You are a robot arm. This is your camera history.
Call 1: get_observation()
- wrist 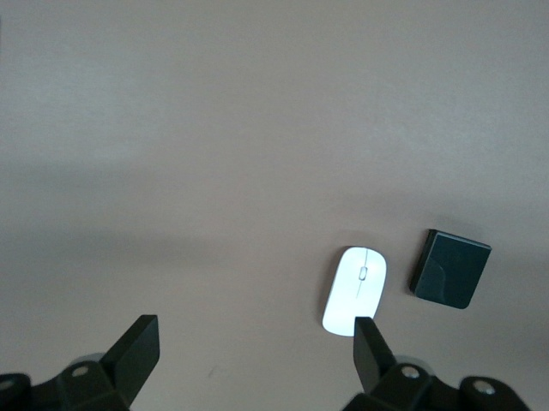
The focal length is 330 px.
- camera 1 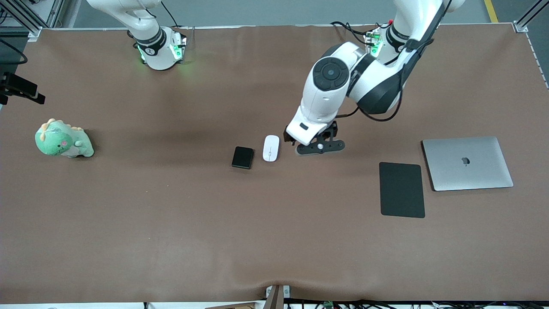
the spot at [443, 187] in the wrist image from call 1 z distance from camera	39 cm
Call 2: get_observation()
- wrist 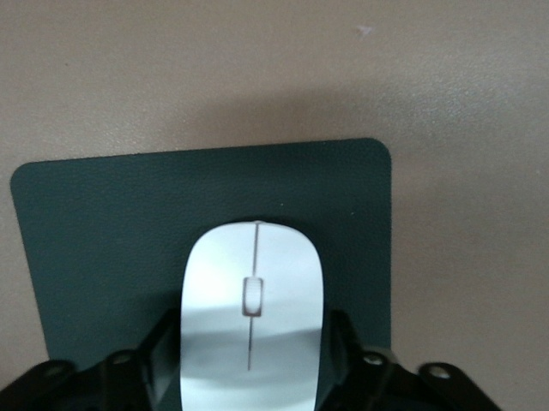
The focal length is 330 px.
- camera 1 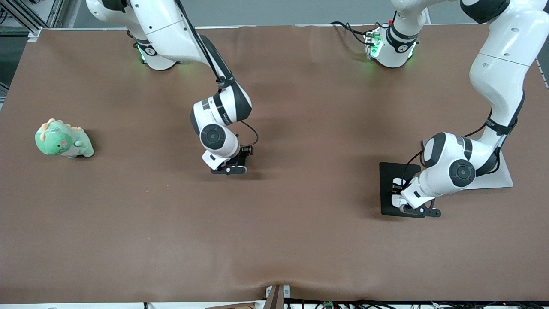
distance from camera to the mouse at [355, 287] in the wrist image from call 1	38 cm
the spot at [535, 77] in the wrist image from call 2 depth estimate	15 cm
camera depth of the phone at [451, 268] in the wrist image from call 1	39 cm
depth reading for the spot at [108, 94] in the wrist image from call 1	36 cm
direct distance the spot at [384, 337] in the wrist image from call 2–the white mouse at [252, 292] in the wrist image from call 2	8 cm
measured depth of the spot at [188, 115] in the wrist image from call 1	36 cm
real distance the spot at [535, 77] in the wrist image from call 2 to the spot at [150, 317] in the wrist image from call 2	20 cm
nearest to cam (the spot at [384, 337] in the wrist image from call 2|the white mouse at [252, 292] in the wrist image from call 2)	the white mouse at [252, 292] in the wrist image from call 2
